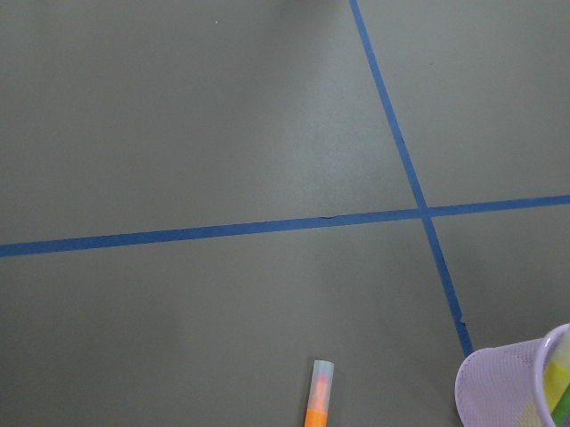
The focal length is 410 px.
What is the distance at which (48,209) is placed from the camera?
13.40 inches

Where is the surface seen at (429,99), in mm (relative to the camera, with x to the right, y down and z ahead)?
(162, -130, 462)

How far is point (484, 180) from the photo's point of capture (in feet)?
1.406

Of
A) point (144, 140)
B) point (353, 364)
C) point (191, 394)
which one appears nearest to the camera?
point (191, 394)

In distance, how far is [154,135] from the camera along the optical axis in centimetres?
38.5

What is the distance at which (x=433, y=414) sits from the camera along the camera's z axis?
324 mm

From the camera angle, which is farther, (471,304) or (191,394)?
(471,304)

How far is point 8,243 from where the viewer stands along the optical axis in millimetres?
324

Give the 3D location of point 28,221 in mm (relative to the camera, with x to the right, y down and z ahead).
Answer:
(-208, 5, 334)

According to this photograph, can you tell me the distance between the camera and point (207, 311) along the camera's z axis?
328 mm

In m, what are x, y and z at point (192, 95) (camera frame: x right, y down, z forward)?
(-0.092, -0.119, 0.411)

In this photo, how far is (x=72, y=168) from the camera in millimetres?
358

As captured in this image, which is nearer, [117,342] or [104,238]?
[117,342]

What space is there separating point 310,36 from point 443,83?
0.534 ft

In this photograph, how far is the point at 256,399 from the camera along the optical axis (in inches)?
12.12

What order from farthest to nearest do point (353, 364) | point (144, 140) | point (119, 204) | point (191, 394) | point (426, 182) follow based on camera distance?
point (426, 182) > point (144, 140) > point (119, 204) > point (353, 364) > point (191, 394)

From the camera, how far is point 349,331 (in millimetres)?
340

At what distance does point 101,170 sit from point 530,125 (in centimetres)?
45.9

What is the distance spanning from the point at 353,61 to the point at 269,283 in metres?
0.274

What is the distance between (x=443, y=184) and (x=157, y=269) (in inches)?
11.30

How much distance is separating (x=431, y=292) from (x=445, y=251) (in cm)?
4.5

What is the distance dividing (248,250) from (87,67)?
244 millimetres

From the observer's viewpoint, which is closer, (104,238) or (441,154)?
(104,238)
